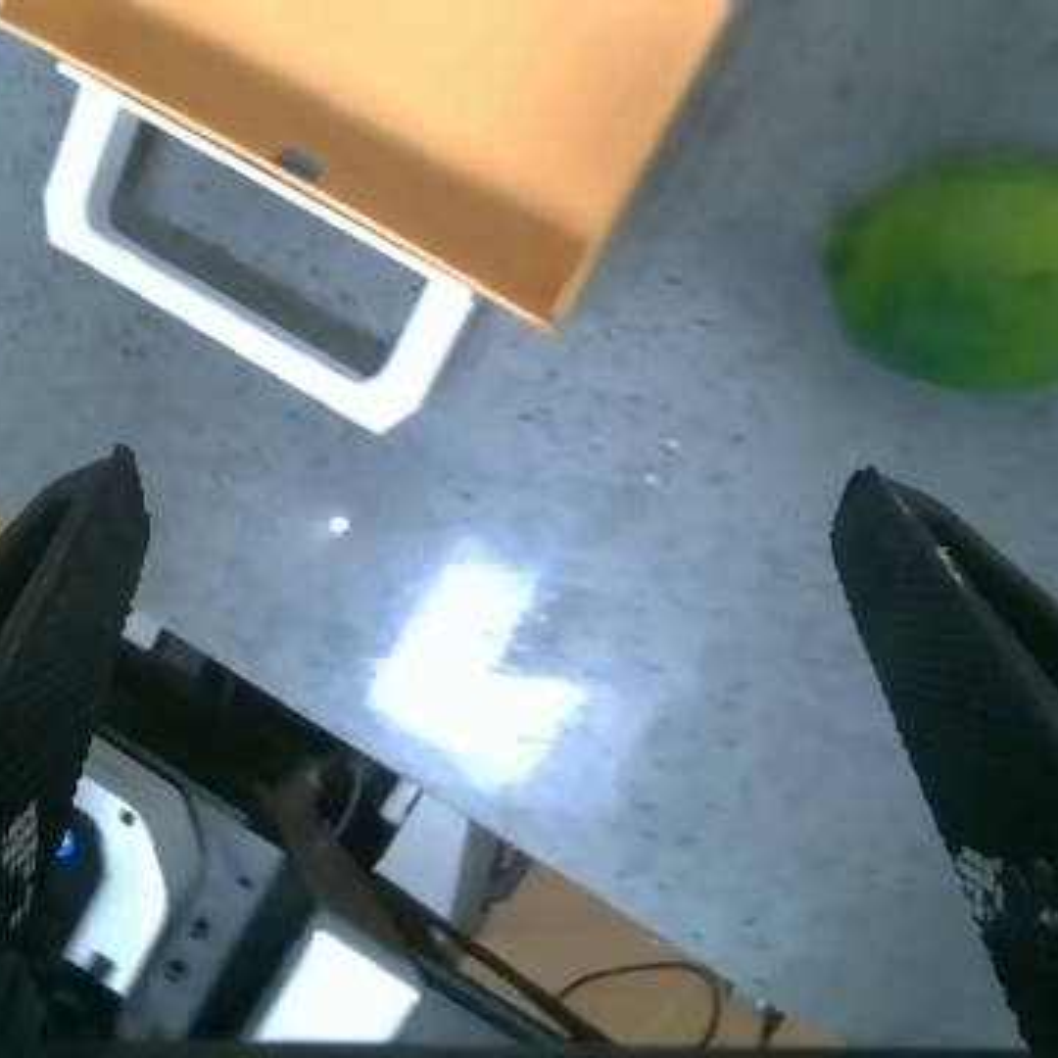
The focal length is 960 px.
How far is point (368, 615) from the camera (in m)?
0.35
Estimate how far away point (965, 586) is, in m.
0.10
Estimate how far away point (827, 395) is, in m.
0.30
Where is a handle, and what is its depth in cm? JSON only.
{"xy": [254, 265], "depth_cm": 34.0}
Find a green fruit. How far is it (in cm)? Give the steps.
Pixel: (1003, 271)
Opposite edges: (1000, 151), (1000, 392)
Span in pixels = 392 - 151 = 241 px
Real span: about 6.1 cm
Distance from the camera = focal length * real span / span in pixels = 960 * 6.1 / 241 = 24.3 cm
